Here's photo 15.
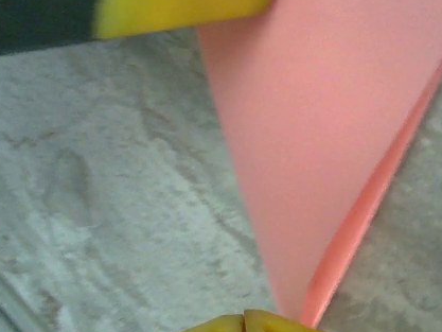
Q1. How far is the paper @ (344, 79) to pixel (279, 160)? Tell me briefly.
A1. About 0.024m, straight-line.

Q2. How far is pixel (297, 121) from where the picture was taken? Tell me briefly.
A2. Close to 0.093m.

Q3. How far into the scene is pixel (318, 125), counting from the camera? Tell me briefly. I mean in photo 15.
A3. Roughly 0.090m from the viewpoint.

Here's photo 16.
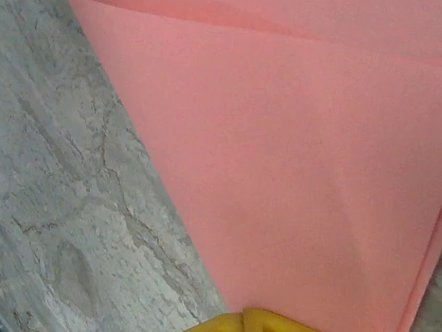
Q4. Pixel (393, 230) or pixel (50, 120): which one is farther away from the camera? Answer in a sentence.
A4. Pixel (50, 120) is the farther one.

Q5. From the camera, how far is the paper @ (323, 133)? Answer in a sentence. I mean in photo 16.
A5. It's about 0.070m away.

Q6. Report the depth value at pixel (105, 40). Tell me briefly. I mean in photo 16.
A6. Roughly 0.111m from the viewpoint.

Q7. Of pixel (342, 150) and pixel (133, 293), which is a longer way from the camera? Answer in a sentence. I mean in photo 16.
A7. My answer is pixel (133, 293).

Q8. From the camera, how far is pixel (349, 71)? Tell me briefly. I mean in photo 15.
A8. Estimated at 0.084m.

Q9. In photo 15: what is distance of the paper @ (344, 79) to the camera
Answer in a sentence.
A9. The camera is 0.085m from the paper @ (344, 79).

